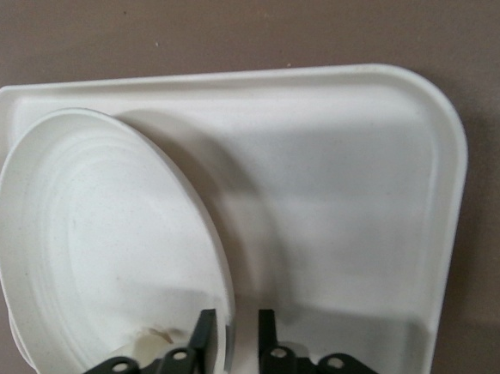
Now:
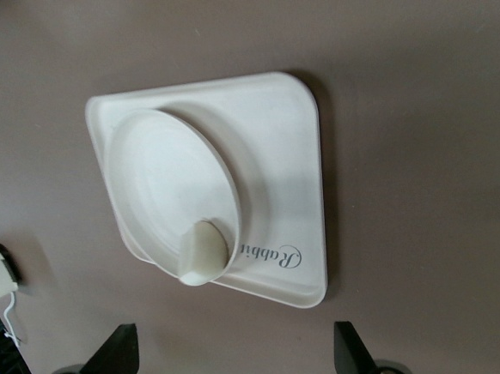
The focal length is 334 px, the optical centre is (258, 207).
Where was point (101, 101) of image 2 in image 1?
[18, 94]
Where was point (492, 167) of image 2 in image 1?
out of view
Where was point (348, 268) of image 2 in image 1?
out of view
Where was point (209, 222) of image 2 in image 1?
[163, 335]
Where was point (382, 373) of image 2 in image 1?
on the gripper
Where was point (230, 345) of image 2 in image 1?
out of view
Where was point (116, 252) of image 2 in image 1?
out of view
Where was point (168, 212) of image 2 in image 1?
[94, 297]
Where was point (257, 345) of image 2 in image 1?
out of view
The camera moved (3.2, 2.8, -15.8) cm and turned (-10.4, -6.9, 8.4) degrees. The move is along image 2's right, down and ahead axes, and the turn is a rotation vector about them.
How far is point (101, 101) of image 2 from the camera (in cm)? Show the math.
In image 1: (18, 94)
Lens distortion: small
Corrected for the turn = (18, 94) rotated by (10.4, 6.9, -8.4) degrees = (43, 68)
Disparity in x = 43 - 101 = -58 px
Pixels from centre = 43 - 258 = -215 px
Depth = (focal length × move right - pixels from centre × move ahead) / disparity = (334 × 3.2 - (-215) × (-15.8)) / (-58) = (1068.8 - 3397) / (-58) = -2328.2 / (-58) = 40.1 cm
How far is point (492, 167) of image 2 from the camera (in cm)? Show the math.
In image 1: out of view, so can't triangulate
Depth ≈ 21.3 cm
